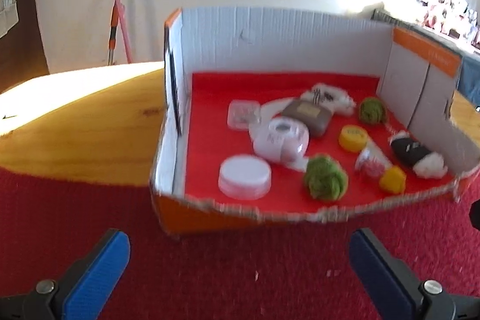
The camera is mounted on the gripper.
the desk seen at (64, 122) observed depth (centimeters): 29
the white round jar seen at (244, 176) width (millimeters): 38
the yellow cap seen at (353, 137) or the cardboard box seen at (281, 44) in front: yellow cap
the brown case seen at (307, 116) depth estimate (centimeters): 26
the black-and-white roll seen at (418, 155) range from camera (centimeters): 20
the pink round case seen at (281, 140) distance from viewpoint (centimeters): 21
